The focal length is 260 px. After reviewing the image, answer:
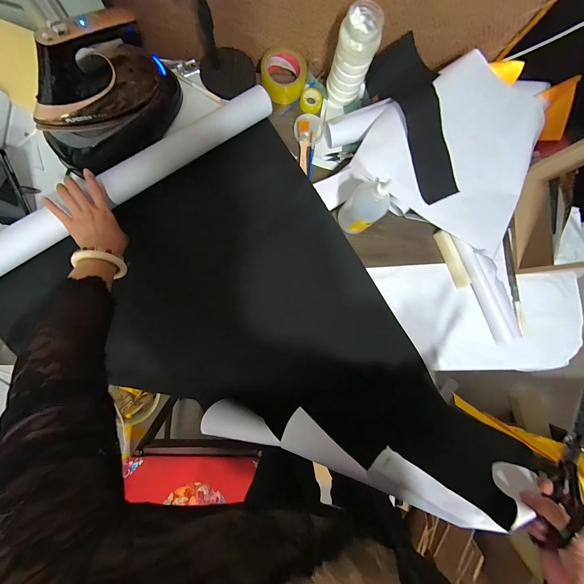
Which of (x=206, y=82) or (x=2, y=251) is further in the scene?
(x=206, y=82)

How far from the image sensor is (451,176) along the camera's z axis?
58.5cm

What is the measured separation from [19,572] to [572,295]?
1010 mm

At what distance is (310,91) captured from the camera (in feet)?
2.015

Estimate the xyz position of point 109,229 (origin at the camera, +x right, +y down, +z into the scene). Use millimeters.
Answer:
(-339, -115, 478)

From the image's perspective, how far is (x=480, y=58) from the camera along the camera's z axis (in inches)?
20.37

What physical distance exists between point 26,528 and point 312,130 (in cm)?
73.0

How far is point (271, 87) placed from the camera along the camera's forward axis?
602mm

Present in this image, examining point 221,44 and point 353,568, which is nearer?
point 353,568

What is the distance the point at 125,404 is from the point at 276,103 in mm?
1269

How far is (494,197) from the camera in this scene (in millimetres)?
579

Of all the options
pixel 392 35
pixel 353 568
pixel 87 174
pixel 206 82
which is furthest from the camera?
pixel 206 82

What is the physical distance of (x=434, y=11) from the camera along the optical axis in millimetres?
503

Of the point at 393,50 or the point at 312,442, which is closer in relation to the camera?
the point at 312,442

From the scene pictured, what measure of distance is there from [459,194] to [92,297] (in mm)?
738

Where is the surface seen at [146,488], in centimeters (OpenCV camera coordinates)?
(-45.8, 61.8, 80.9)

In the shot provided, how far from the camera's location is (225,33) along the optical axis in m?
0.561

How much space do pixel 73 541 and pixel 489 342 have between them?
2.695 feet

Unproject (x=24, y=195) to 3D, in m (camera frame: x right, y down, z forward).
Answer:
(-0.535, -0.192, 0.514)

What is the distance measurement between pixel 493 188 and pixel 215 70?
0.688 metres

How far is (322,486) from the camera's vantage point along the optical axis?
0.816 m

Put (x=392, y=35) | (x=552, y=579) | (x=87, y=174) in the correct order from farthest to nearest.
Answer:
(x=392, y=35) → (x=87, y=174) → (x=552, y=579)

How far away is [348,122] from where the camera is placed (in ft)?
1.888
